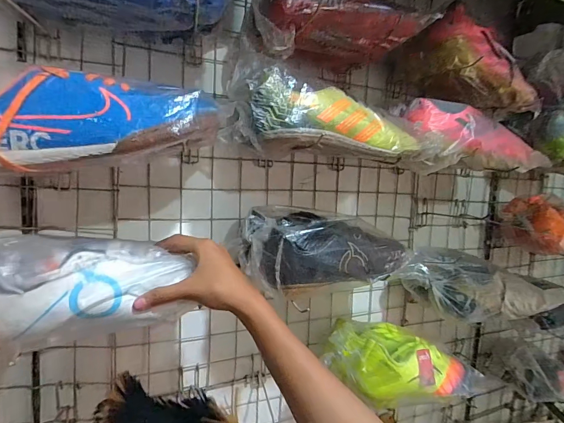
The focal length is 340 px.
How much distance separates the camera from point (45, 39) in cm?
46.1

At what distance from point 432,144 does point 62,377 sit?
0.652m

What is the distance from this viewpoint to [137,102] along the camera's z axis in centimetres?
32.7

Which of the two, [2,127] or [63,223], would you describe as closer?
[2,127]

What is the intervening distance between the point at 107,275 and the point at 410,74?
2.003 feet

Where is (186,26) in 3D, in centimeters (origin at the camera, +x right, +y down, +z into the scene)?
(-12.0, -23.3, 42.6)

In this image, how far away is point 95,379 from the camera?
20.63 inches

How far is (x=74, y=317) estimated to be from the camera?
349 millimetres

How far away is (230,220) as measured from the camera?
597 millimetres

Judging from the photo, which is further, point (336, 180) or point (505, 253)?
point (505, 253)

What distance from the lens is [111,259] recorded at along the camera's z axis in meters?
0.373

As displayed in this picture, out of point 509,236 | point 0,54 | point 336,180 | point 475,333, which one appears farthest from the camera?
point 475,333

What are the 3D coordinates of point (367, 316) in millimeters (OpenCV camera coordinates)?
(187, 228, 740)

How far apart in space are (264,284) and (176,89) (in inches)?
10.61

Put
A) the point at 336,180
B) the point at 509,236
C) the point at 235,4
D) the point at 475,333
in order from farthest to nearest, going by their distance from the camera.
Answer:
the point at 475,333
the point at 509,236
the point at 336,180
the point at 235,4

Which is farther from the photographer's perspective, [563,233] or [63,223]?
[563,233]

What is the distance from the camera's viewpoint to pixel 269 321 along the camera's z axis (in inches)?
13.48

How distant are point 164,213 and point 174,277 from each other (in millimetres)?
192

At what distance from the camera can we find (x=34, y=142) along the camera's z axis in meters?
0.317

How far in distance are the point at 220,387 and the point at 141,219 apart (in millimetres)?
341

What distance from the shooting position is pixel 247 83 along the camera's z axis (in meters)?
0.431

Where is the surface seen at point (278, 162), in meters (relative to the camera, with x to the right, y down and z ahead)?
(-0.006, -0.089, 0.619)

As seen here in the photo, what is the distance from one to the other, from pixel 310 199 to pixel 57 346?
468mm
